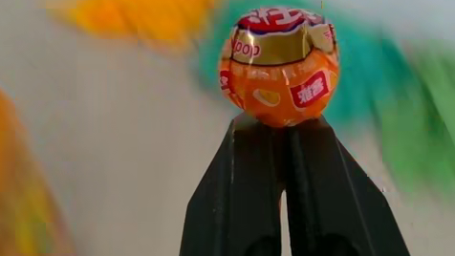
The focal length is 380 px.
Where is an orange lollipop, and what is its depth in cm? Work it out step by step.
Location: (279, 67)
Edges: (226, 43), (335, 86)
Size in the image = √((335 - 226)² + (86 - 43)²) = 117 px
Actual size ≈ 2.4 cm
Depth = focal length · actual size / size in the image = 380 · 2.4 / 117 = 7.8 cm
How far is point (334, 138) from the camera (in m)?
0.076
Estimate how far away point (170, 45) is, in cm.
46.8
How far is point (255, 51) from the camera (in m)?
0.074
